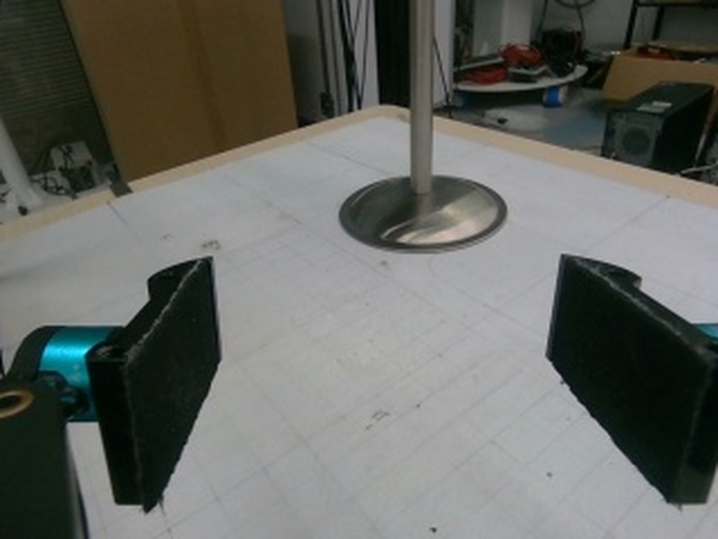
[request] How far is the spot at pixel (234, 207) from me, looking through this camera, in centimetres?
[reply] about 48.4 centimetres
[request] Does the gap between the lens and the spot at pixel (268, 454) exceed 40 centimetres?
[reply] no
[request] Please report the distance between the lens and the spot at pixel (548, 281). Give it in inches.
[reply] about 13.5 inches
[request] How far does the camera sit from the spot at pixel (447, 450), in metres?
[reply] about 0.237 metres
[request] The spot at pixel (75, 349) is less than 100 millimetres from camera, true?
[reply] yes
